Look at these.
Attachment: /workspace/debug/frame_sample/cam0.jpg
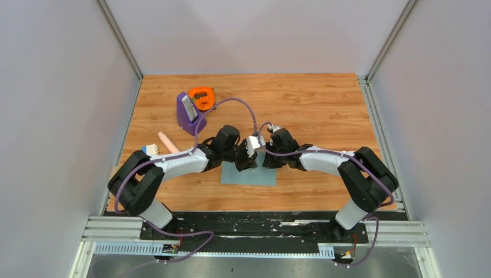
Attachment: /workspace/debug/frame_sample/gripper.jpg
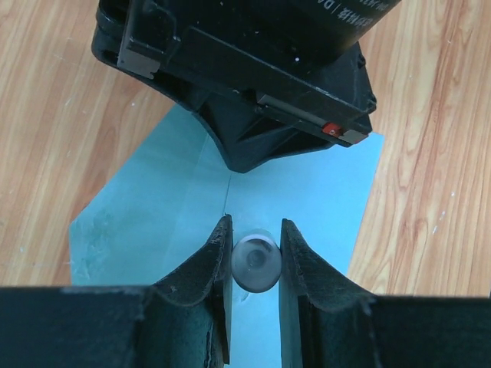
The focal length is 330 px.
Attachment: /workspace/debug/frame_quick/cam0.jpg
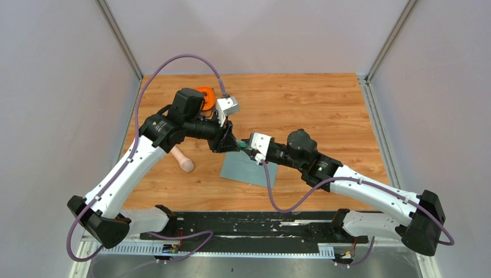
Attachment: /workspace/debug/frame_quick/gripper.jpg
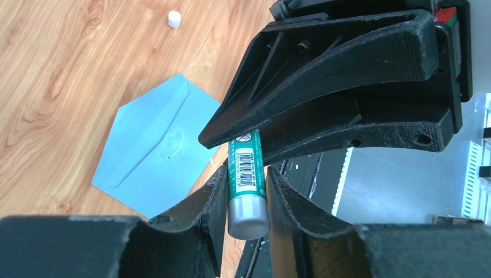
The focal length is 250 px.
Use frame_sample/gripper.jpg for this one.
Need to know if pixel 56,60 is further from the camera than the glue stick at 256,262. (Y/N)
Y
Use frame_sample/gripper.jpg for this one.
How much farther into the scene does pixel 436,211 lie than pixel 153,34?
roughly 13.0 cm
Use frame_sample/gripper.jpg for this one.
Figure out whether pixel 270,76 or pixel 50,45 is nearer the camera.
pixel 270,76
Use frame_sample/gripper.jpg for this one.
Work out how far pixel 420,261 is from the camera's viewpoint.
roughly 20.9 cm
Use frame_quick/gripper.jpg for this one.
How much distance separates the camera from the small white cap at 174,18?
roughly 42.0 cm
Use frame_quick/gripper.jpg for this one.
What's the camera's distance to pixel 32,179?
roughly 34.5 cm
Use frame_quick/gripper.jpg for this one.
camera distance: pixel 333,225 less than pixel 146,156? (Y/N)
Y
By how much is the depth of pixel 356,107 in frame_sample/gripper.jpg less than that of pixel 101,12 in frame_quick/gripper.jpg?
29.3 cm
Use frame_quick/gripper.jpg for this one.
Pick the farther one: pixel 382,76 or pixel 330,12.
pixel 330,12
